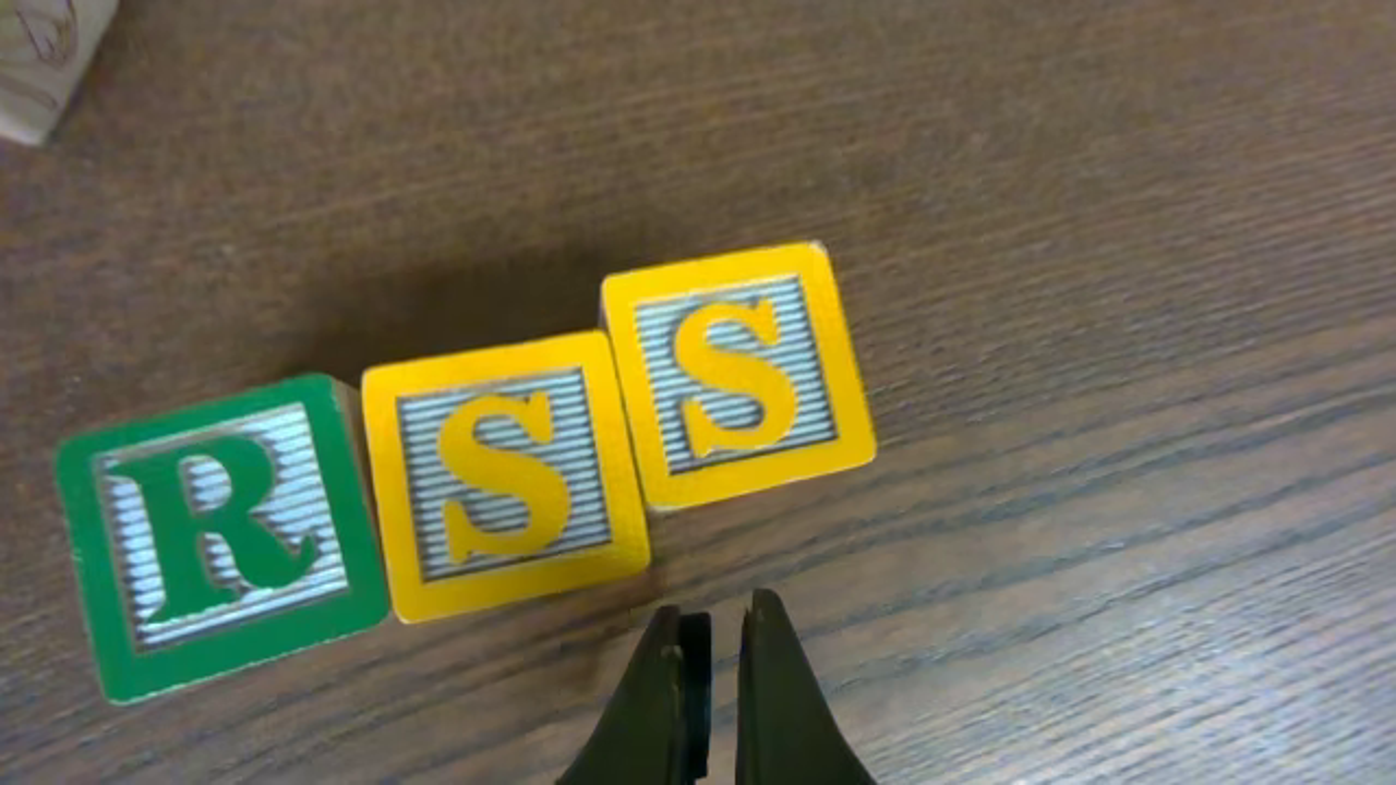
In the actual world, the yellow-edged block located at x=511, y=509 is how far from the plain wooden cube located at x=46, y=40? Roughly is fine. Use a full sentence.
From the yellow-edged block located at x=511, y=509 to the plain wooden cube located at x=46, y=40 it is 10 cm.

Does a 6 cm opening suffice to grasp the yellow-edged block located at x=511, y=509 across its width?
Yes.

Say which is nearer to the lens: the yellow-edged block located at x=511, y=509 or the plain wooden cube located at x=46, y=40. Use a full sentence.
Comparing the yellow-edged block located at x=511, y=509 and the plain wooden cube located at x=46, y=40, the smaller distance from the camera belongs to the yellow-edged block.

